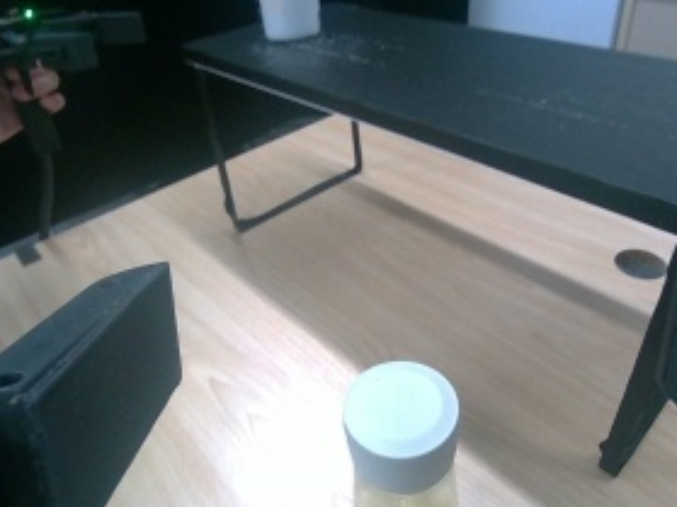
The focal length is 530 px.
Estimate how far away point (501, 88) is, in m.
0.44
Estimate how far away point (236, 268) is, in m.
0.70
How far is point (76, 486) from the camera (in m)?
0.07
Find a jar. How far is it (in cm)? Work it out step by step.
Position in the image: (404, 449)
Endpoints: (350, 449), (454, 449)
Span in the image = 454 - 350 = 104 px
Physical span ≈ 6.0 cm
Depth = focal length * physical span / span in the image = 530 * 6.0 / 104 = 30.6 cm
